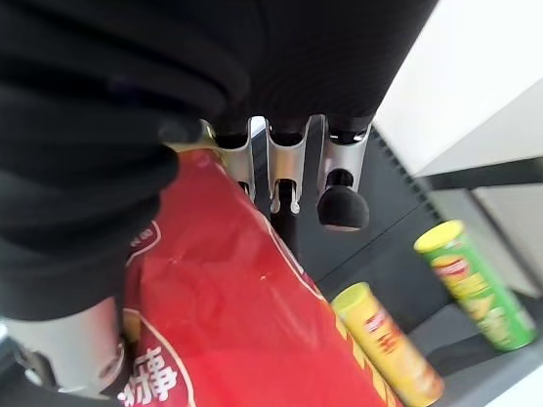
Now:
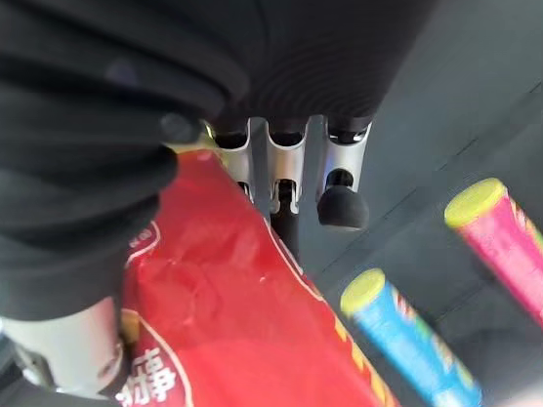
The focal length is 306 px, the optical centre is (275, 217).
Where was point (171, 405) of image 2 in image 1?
moved
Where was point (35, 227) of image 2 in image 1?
on the gripper
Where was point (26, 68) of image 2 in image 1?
on the gripper
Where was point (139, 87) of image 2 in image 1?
on the gripper
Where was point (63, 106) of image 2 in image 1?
on the gripper
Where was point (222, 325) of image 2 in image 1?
moved
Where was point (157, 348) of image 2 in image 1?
moved
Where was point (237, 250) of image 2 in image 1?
moved
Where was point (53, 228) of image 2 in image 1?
on the gripper
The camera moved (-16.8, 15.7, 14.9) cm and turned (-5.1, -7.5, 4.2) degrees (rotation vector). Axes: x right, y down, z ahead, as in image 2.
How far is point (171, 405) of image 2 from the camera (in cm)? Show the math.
In image 1: it moved, so can't triangulate
Depth by eye ≈ 8.8 cm
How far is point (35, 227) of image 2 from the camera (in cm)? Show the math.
In image 1: it moves with the camera, so can't triangulate
Depth by eye ≈ 5.5 cm
